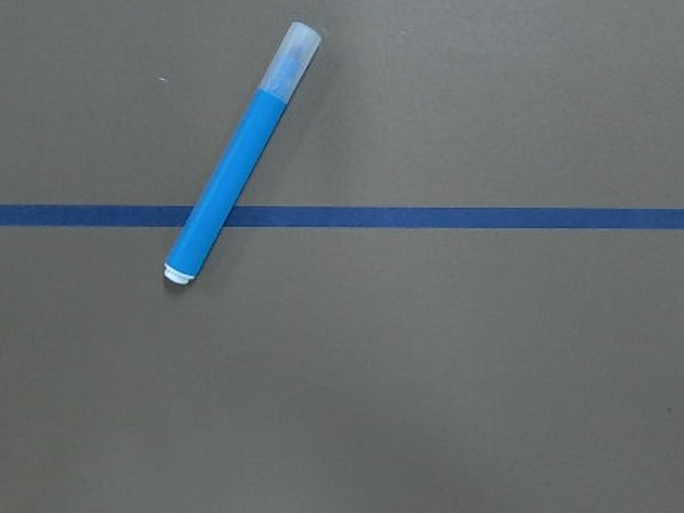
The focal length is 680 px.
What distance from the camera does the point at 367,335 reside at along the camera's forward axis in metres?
0.335

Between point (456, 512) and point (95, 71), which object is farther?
point (456, 512)

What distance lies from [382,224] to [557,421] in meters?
0.131

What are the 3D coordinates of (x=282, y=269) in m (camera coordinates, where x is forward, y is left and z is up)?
(0.332, 0.029, -0.006)

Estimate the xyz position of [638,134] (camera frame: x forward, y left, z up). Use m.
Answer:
(0.330, -0.145, 0.060)

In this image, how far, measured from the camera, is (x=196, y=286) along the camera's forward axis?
1.087 feet

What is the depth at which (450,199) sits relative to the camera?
33.1 centimetres

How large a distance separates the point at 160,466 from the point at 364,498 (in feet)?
0.330

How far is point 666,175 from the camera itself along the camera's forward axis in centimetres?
33.2

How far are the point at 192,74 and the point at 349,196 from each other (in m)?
0.094

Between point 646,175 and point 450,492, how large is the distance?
0.184 m

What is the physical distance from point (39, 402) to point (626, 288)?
11.46 inches

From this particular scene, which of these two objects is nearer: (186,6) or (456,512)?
(186,6)

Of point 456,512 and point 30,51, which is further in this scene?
point 456,512

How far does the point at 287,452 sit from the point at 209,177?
0.139 metres

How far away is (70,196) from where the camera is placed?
326 mm

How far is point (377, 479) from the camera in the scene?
34.1 cm

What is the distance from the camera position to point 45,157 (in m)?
0.325

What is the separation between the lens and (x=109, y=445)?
1.103 ft

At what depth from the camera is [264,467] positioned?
1.112 feet

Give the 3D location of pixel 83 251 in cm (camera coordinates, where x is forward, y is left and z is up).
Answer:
(32.9, 12.3, 0.3)
